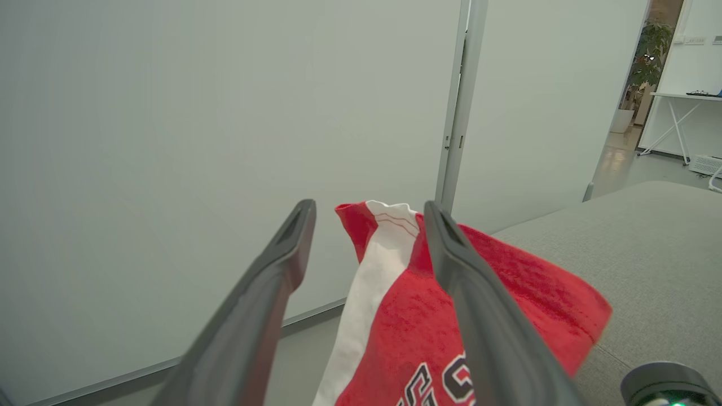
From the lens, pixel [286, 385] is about 593 millimetres away.
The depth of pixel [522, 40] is 757 millimetres.
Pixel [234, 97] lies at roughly 451 millimetres from the camera.
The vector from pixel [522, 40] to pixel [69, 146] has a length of 1008 millimetres.
